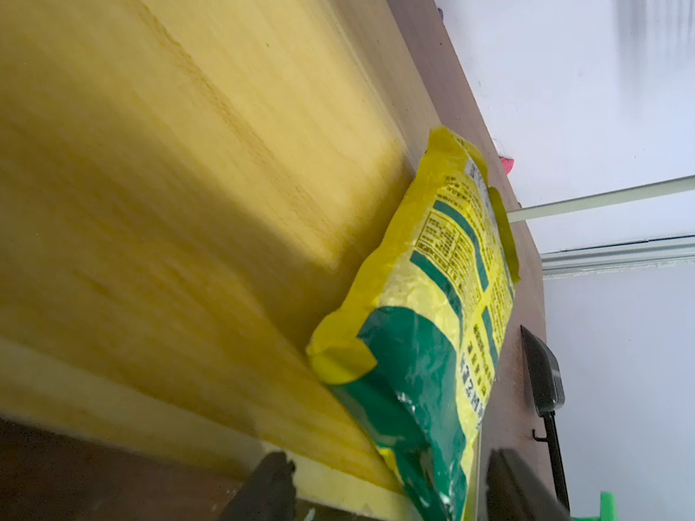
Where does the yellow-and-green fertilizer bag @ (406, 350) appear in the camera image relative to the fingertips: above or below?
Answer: above
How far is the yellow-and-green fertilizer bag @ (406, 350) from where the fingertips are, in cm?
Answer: 4.7 centimeters
